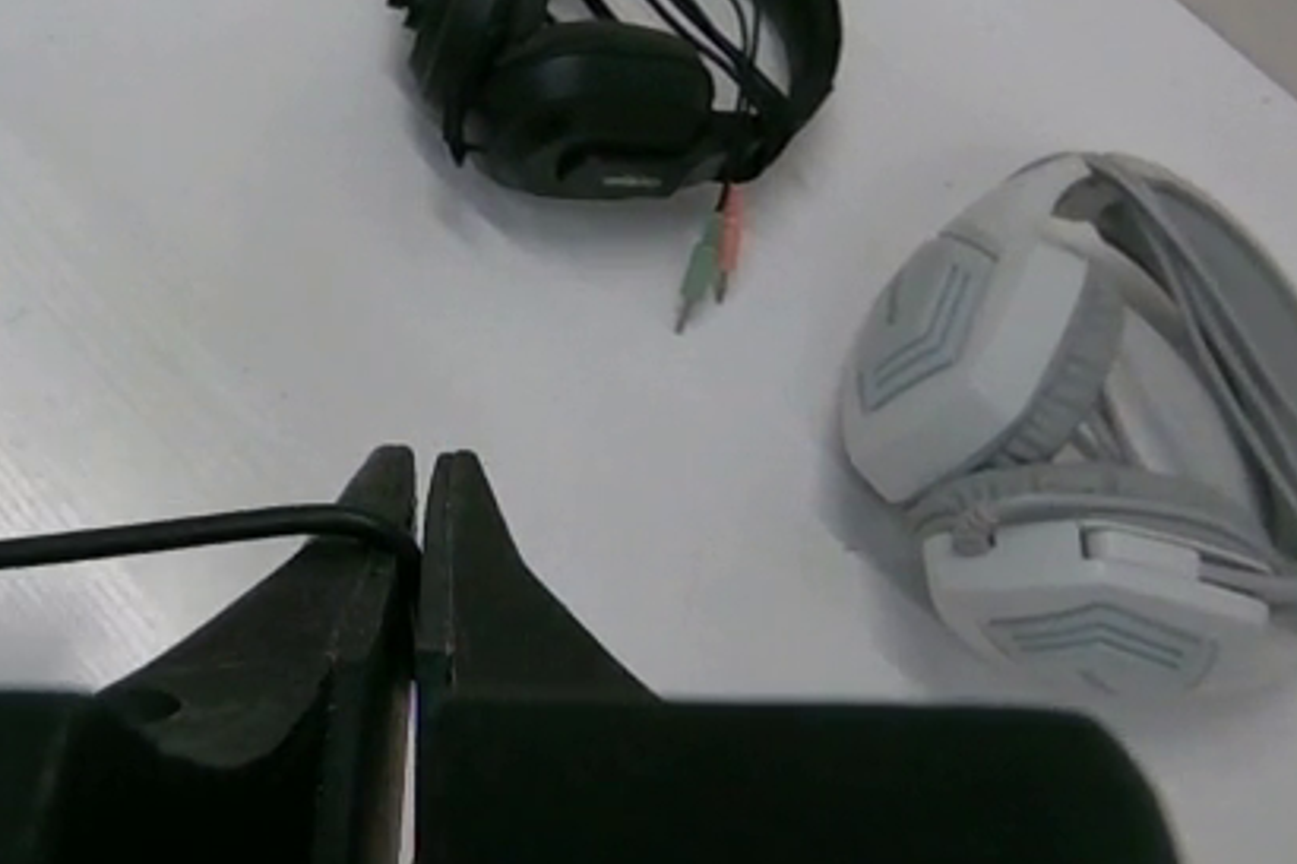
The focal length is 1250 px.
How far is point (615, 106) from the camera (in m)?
0.418
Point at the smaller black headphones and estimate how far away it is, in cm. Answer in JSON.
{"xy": [615, 87], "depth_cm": 41.6}
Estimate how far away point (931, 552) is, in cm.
38.5
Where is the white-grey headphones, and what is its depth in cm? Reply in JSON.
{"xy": [1092, 438], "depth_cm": 39.1}
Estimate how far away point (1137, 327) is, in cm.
44.1
